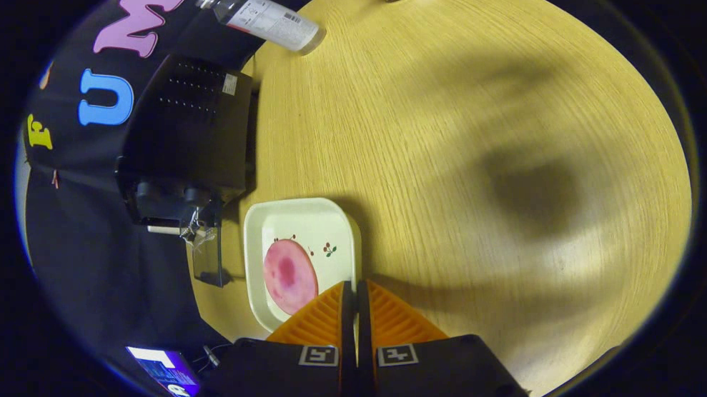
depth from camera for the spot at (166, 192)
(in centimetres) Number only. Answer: 22.8
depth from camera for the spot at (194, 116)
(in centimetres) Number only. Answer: 23.7
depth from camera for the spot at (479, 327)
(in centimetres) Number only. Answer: 11.0
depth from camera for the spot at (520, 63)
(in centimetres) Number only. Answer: 9.4
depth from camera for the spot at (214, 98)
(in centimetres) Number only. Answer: 26.8
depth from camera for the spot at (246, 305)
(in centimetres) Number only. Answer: 31.4
